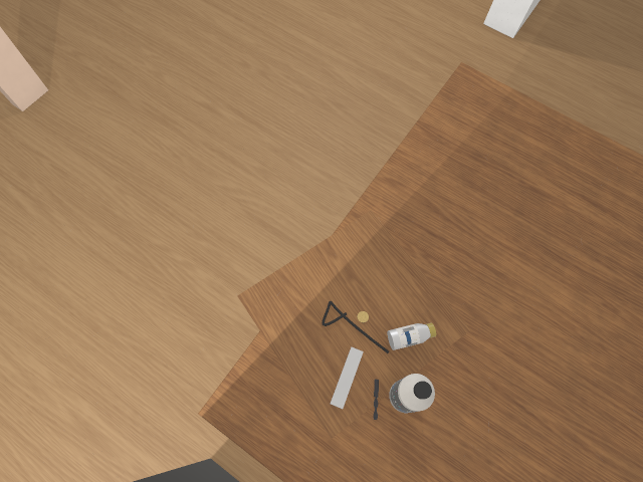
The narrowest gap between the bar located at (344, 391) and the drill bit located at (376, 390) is 41 mm.
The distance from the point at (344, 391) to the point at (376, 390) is 67 mm.
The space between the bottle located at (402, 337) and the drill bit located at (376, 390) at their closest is 69 mm.
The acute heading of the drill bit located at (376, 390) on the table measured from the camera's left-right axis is 85 degrees.
